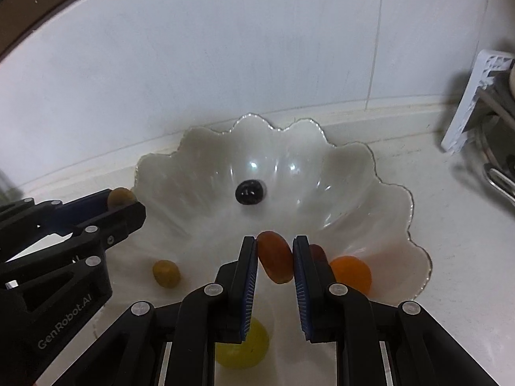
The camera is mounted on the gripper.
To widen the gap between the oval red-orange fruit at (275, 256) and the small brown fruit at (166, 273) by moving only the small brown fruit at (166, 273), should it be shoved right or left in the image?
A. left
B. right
A
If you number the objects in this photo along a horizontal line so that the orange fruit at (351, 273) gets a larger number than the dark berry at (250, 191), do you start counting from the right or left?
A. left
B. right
A
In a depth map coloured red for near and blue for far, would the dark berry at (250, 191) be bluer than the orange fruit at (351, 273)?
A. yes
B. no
A
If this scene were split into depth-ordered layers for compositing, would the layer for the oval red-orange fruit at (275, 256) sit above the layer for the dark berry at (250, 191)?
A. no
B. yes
B
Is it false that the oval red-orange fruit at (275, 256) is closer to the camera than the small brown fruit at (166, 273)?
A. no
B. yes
A
